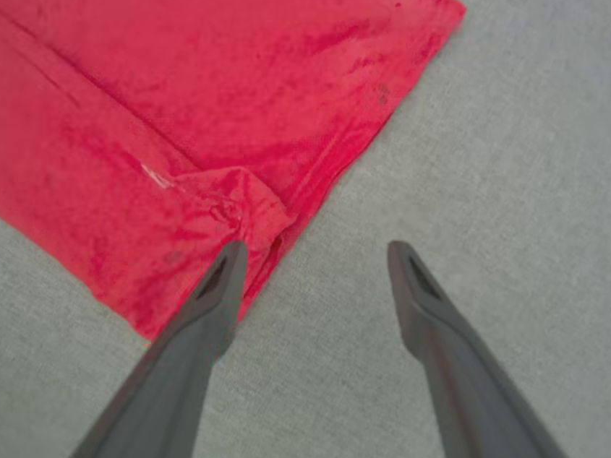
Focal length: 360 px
Q1. What distance separates the spot at (x=14, y=406) from the camera in m? Roughly is fine.
A1. 0.19

Q2. In the actual world, the spot at (x=14, y=406) is how far from the spot at (x=104, y=363) in m? Roughly is fine.
A2. 0.06

Q3. How far away does the spot at (x=289, y=177) sit from the point where this was shot in m? Roughly is fine.
A3. 0.19

Q4. Who's closer to the camera, the spot at (x=516, y=422) or the spot at (x=524, y=167)?
A4. spot at (x=516, y=422)

Q5. How far off is the spot at (x=104, y=363) from whoever took this picture in m? Roughly is fine.
A5. 0.18

Q6. I'd like the distance from the camera to the spot at (x=567, y=428). I need it in m. Roughly is fine.
A6. 0.20

Q7. Estimate depth: the spot at (x=525, y=224). I need it in m. Roughly is fine.
A7. 0.21

